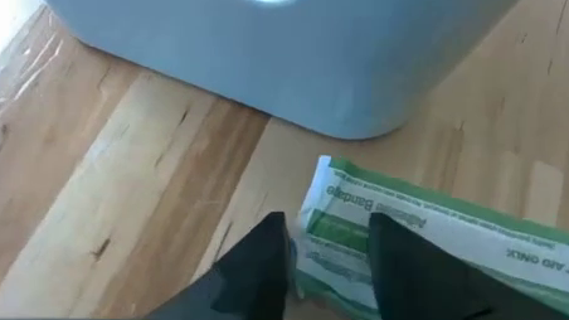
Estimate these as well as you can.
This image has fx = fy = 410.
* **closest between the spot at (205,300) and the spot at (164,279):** the spot at (205,300)
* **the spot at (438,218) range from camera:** 9.3 cm
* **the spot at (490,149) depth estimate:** 10.2 cm
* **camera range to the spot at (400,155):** 9.9 cm
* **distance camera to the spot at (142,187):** 9.6 cm
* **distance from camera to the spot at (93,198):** 9.8 cm
